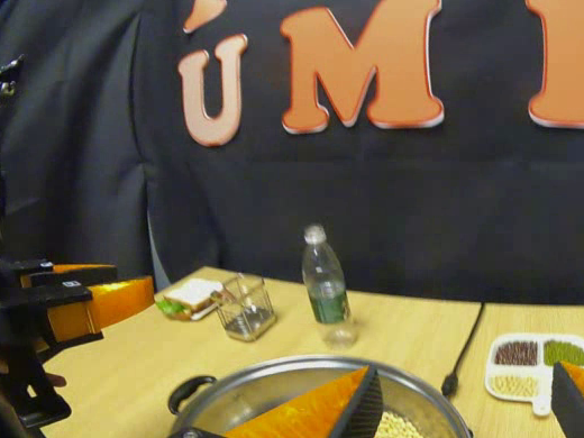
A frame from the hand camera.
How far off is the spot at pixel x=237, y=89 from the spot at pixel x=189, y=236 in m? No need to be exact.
~0.48 m.

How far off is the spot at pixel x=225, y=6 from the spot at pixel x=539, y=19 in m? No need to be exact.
~0.65 m.

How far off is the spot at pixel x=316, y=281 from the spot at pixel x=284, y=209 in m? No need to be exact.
~0.35 m.

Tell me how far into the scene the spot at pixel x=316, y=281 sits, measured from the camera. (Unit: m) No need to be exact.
~0.47 m.

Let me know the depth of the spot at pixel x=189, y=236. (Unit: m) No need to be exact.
~1.03 m.

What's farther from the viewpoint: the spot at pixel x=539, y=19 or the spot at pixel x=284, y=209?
The spot at pixel x=284, y=209.

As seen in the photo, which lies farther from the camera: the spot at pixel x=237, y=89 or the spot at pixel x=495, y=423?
The spot at pixel x=237, y=89.

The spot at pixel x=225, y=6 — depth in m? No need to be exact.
~0.71 m.

